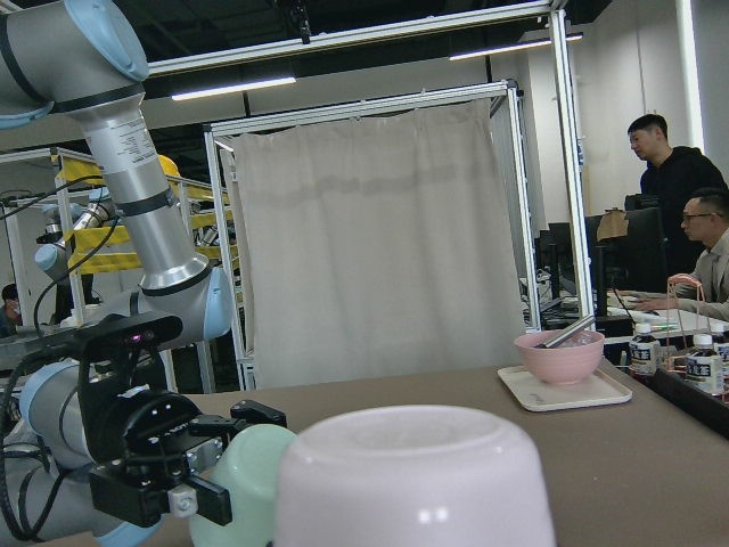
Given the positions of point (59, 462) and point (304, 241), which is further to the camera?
point (304, 241)

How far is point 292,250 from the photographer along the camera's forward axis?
2058 millimetres

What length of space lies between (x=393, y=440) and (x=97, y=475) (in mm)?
352

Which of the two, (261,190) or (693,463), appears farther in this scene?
(261,190)

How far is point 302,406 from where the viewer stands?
1.284 meters

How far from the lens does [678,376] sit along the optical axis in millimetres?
1011

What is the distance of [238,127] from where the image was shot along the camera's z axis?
2070 mm

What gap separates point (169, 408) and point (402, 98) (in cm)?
178.2

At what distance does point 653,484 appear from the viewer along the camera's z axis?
72.1 centimetres

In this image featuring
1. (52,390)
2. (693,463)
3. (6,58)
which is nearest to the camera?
(52,390)

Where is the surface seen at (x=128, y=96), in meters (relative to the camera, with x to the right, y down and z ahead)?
(-0.320, -0.236, 0.709)

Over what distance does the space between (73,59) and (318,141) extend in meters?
1.400

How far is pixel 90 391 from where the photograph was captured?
0.414 m

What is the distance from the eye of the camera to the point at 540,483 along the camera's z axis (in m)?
0.098

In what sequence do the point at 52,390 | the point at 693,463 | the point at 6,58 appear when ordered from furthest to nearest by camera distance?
the point at 693,463 > the point at 6,58 > the point at 52,390

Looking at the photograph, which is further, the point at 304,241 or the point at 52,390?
the point at 304,241

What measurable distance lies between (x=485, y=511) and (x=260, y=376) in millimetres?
2082

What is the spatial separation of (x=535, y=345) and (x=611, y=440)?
426 millimetres

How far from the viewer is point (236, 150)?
2.050 m

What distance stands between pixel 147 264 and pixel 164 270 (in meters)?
0.027

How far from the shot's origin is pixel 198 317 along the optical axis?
83.5cm

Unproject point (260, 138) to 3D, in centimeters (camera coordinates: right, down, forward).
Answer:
(-41.0, -51.8, 204.5)

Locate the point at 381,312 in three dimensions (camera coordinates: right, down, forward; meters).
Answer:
(0.058, 0.158, 2.031)
